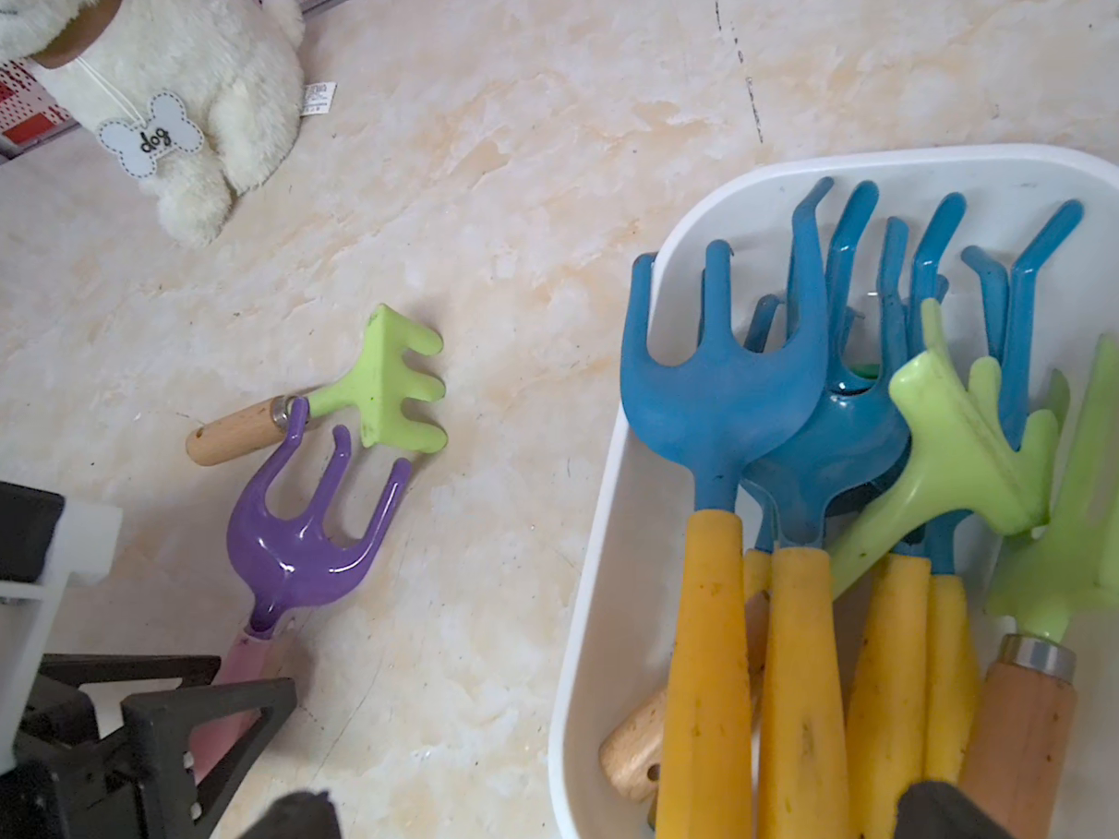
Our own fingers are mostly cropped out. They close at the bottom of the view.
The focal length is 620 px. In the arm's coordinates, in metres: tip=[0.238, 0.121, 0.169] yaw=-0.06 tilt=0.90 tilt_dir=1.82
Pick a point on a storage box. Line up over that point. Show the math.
Storage box: at (581, 707)
Spot straight below the gripper: (715, 802)
Offset right in the picture ~ -0.052 m
Offset up in the picture ~ 0.024 m
Picture right, in the arm's axes = (cos(yaw), sin(yaw)) = (cos(-0.06), sin(-0.06)) = (0.998, -0.060)
Picture up, in the arm's axes = (-sin(yaw), cos(yaw)) = (0.060, 0.998)
Move = offset right * picture right + offset up * picture up = -0.052 * (0.998, -0.060) + 0.024 * (0.060, 0.998) = (-0.050, 0.027) m
Target = tip + move = (0.238, 0.121) + (-0.050, 0.027) = (0.188, 0.148) m
Length of the move = sqrt((-0.050)**2 + 0.027**2) = 0.057 m
Lined up already (within 0.02 m)? 0.057 >= 0.02, so no
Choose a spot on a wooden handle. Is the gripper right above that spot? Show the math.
Wooden handle: at (241, 433)
Spot straight below the gripper: (715, 802)
Offset right in the picture ~ -0.280 m
Offset up in the picture ~ 0.168 m
Picture right, in the arm's axes = (cos(yaw), sin(yaw)) = (cos(-0.06), sin(-0.06)) = (0.998, -0.060)
Picture up, in the arm's axes = (-sin(yaw), cos(yaw)) = (0.060, 0.998)
Move = offset right * picture right + offset up * picture up = -0.280 * (0.998, -0.060) + 0.168 * (0.060, 0.998) = (-0.269, 0.184) m
Target = tip + move = (0.238, 0.121) + (-0.269, 0.184) = (-0.031, 0.305) m
Length of the move = sqrt((-0.269)**2 + 0.184**2) = 0.326 m
Lined up (within 0.02 m)? 0.326 >= 0.02, so no
